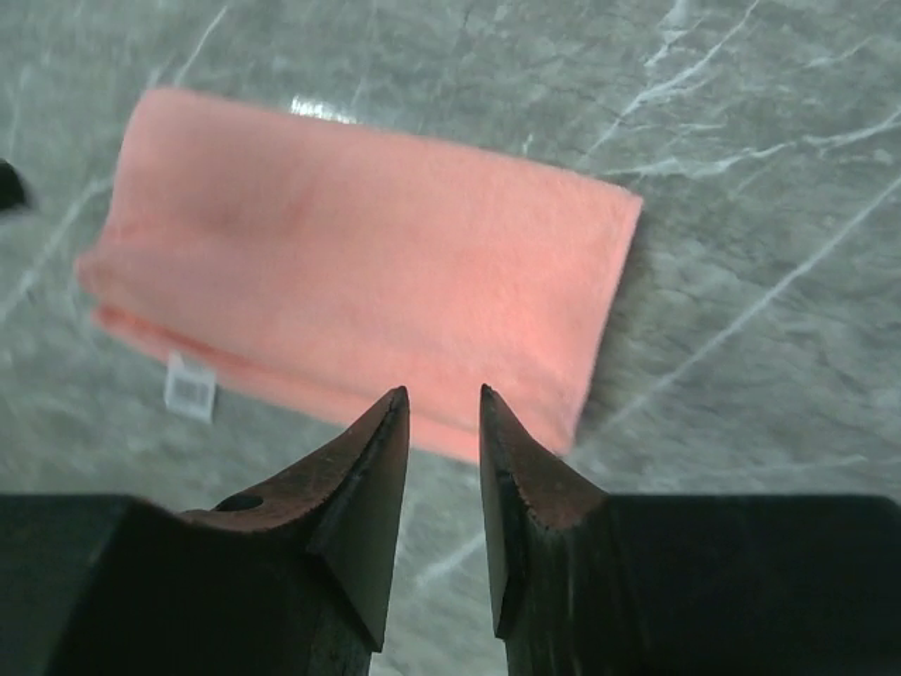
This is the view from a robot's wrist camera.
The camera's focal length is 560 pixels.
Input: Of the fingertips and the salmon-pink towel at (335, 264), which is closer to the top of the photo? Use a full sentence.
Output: The salmon-pink towel at (335, 264) is nearer the top of the photo than the fingertips.
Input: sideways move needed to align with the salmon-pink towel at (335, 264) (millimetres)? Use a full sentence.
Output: In the left-right direction, the salmon-pink towel at (335, 264) is displaced from the claw by 59 mm to the left.
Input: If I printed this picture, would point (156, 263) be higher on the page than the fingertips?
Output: Yes.
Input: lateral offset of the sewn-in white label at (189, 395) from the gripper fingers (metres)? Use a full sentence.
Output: Measured left/right from the fingertips, the sewn-in white label at (189, 395) sits 0.147 m to the left.
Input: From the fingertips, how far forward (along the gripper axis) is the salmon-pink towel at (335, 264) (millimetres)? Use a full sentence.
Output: The axial distance from the jaws to the salmon-pink towel at (335, 264) is 125 mm.
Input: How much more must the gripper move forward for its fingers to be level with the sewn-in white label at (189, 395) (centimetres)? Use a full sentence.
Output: Moving straight along its axis, the tool tip reaches the level of the sewn-in white label at (189, 395) after 8.8 cm.
